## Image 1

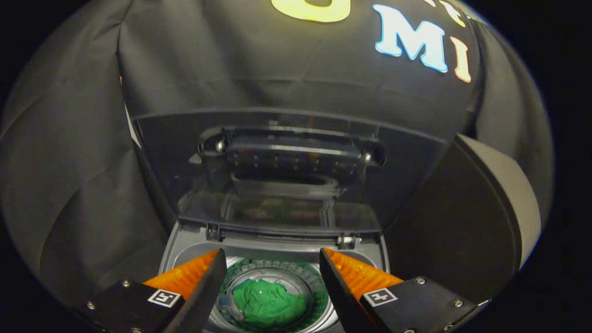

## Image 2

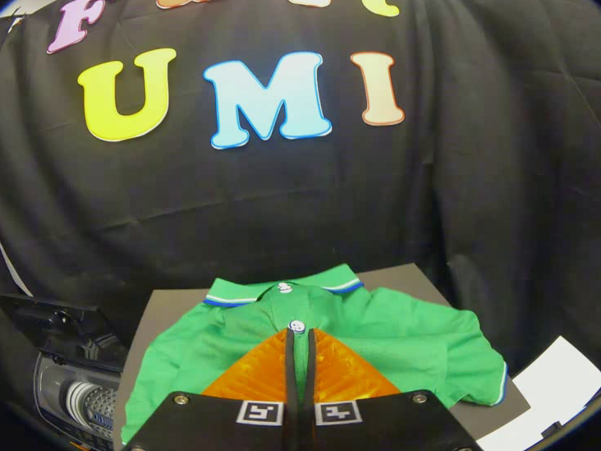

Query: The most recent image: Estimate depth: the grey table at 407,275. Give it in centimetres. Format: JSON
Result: {"estimate_cm": 35.4}
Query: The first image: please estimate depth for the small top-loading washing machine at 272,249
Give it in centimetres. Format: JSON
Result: {"estimate_cm": 27.9}
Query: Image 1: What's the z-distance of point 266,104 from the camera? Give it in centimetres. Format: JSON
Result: {"estimate_cm": 59.2}
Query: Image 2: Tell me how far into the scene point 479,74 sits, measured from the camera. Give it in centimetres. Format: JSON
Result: {"estimate_cm": 59.8}
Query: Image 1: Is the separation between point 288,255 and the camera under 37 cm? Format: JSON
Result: {"estimate": true}
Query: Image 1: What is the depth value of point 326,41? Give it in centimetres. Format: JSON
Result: {"estimate_cm": 49.4}
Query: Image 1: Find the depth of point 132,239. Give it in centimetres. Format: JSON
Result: {"estimate_cm": 43.9}
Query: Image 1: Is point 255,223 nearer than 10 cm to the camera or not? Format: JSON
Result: {"estimate": false}
